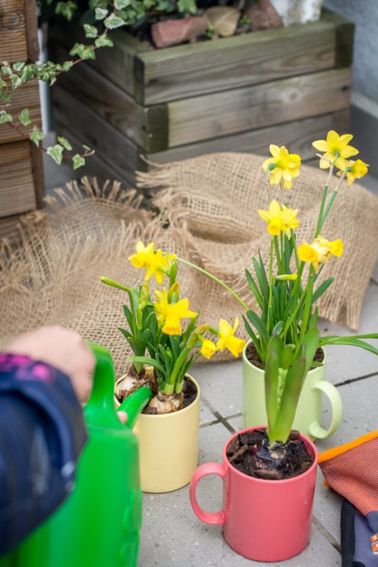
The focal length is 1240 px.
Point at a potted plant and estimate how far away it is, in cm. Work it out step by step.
Location: (165, 369)
Edge pixels: (161, 250), (171, 488)
Apparent size = √((171 − 161)² + (488 − 250)²) = 238 px
Real size ≈ 26.0 cm
Distance = focal length × real size ÷ apparent size = 1240 × 26.0 ÷ 238 = 135.5 cm
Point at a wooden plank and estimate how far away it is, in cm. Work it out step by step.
Location: (233, 62)
Edge pixels: (137, 81), (334, 42)
Apparent size = √((334 − 137)² + (81 − 42)²) = 201 px
Real size ≈ 29.9 cm
Distance = focal length × real size ÷ apparent size = 1240 × 29.9 ÷ 201 = 184.5 cm
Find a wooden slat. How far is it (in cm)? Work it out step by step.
Location: (263, 139)
Edge pixels: (148, 159), (348, 125)
Apparent size = √((348 − 148)² + (159 − 125)²) = 203 px
Real size ≈ 31.9 cm
Distance = focal length × real size ÷ apparent size = 1240 × 31.9 ÷ 203 = 194.9 cm
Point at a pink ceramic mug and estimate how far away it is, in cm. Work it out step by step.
Location: (261, 509)
Edge pixels: (191, 483), (309, 526)
Apparent size = √((309 − 191)² + (526 − 483)²) = 126 px
Real size ≈ 13.0 cm
Distance = focal length × real size ÷ apparent size = 1240 × 13.0 ÷ 126 = 127.9 cm
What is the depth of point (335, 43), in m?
1.907
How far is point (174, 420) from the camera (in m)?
1.339
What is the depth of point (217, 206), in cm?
169.6
